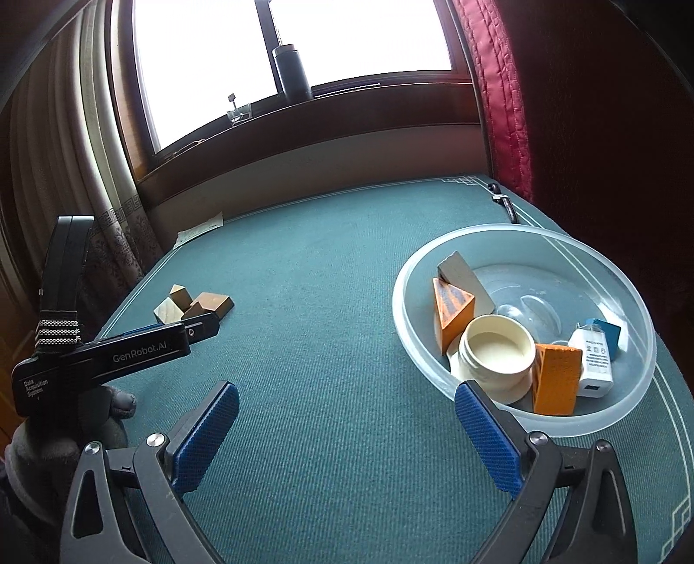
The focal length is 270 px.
Measured from the camera, point [272, 316] is 268 mm away.
The picture puts point [266, 270] at a depth of 351 mm.
In the real scene, point [272, 316] and point [430, 127] are separated by 571 mm, point to point.
